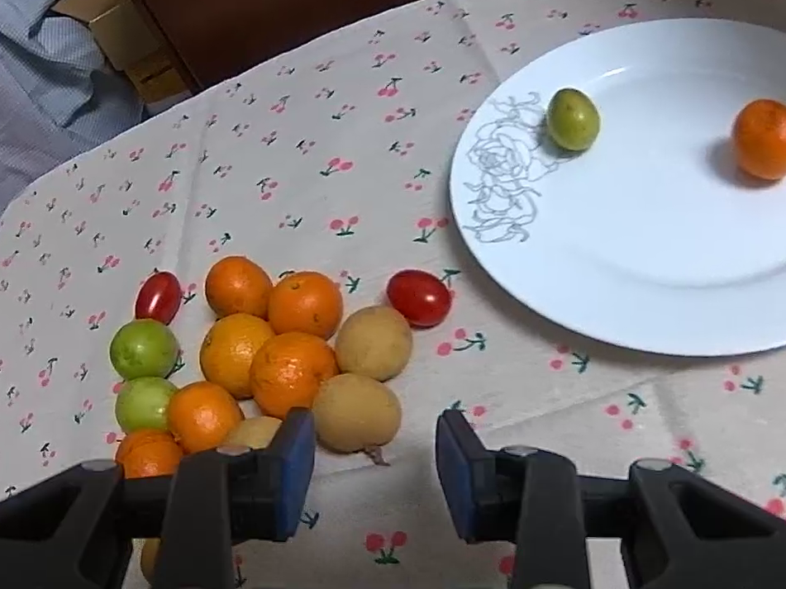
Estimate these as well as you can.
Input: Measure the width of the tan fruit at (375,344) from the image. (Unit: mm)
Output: 26 millimeters
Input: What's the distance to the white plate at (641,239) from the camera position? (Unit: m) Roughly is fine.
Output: 0.21 meters
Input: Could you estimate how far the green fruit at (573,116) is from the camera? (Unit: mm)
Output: 244 millimeters
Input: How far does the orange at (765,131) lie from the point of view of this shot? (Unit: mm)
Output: 190 millimeters
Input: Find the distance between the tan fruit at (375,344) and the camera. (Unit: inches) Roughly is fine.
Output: 8 inches
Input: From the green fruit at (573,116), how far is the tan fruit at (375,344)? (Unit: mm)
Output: 127 millimeters
